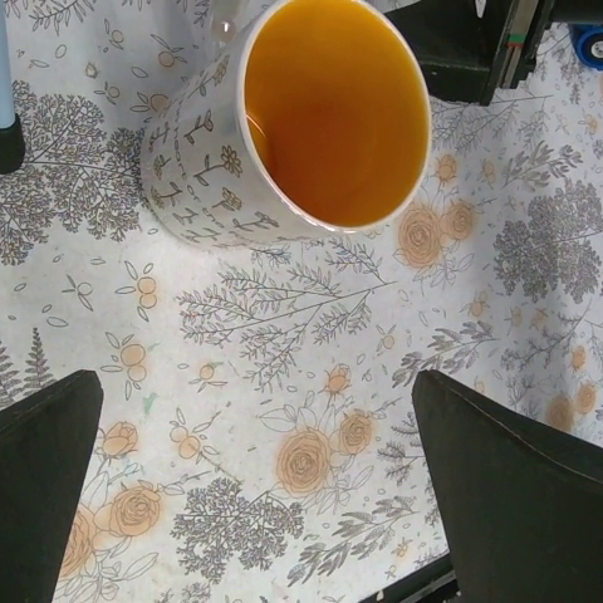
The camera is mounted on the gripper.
[request] Should you shift left or right to be lined up with the mug?
[reply] Right.
[request] Ignoring left-right and up-down, how far ahead of the fingers along the approach axis is the mug?
[reply] 15.2cm.
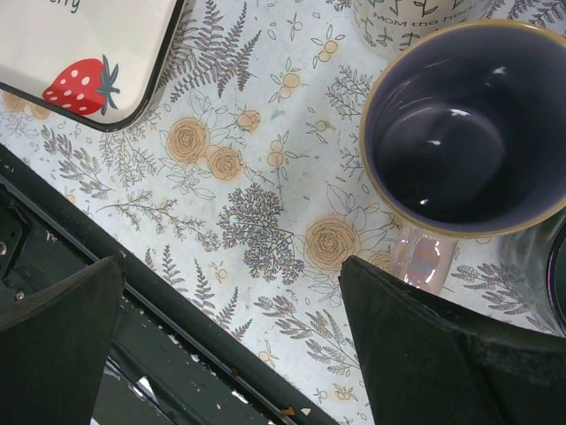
[request] Should you shift left or right to be lined up with the mug at column 483, row 141?
[reply] Right.
[request] Ignoring left-right and up-down, how far ahead of the fingers along the approach axis is the mug at column 483, row 141?
[reply] 11.0cm.
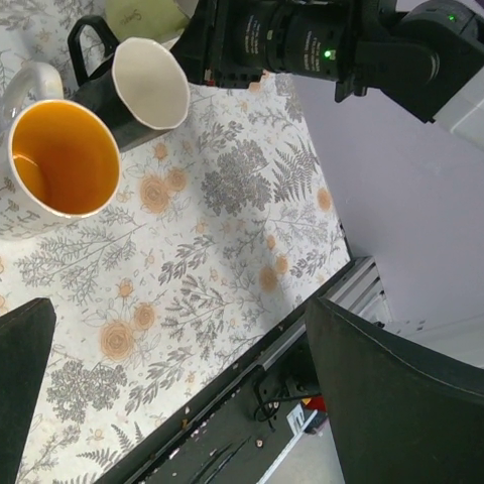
[request] Should you shift left or right to be lined up with the mug at column 42, row 176?
[reply] Left.
[request] Ignoring left-right and up-down, how far ahead of the fingers along the approach axis is the mug at column 42, row 176?
[reply] 22.6cm.
